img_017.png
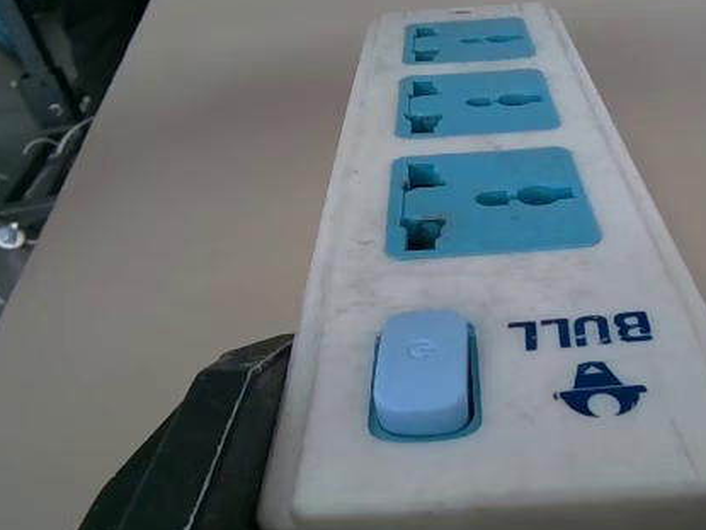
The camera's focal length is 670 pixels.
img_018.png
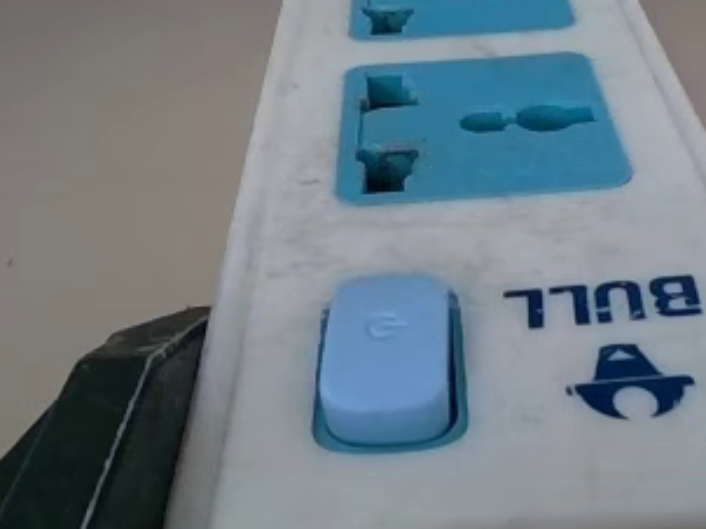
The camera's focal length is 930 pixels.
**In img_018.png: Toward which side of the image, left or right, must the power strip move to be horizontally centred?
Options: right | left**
left

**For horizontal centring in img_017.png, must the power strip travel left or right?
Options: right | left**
left

